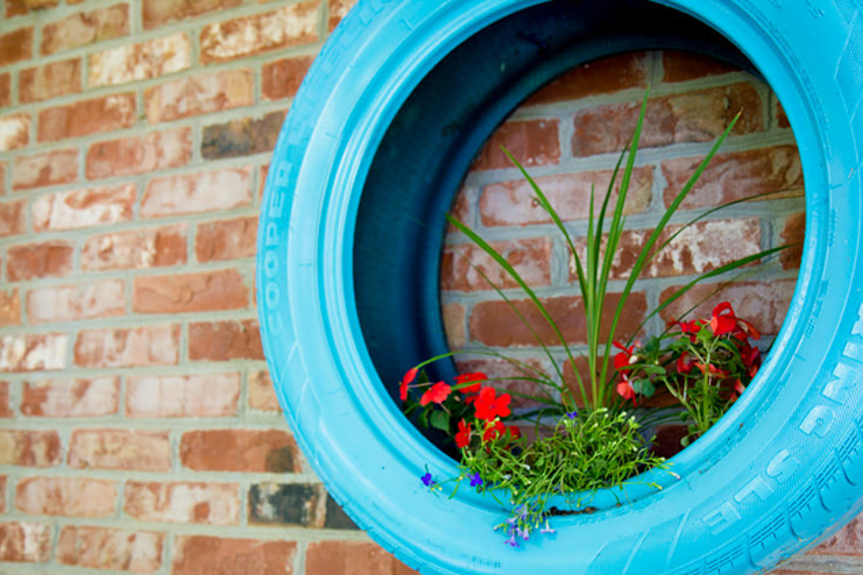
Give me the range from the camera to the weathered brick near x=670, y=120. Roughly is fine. Approx. 37in.
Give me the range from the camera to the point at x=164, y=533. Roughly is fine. Approx. 45in.
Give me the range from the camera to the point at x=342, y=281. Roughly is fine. Approx. 35in.
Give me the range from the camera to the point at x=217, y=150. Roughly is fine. Approx. 45in.
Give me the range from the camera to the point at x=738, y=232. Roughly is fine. Approx. 36in.
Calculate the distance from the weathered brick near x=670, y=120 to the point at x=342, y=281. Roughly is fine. Approx. 14in.
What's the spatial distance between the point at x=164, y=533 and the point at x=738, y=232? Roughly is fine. Approx. 29in.
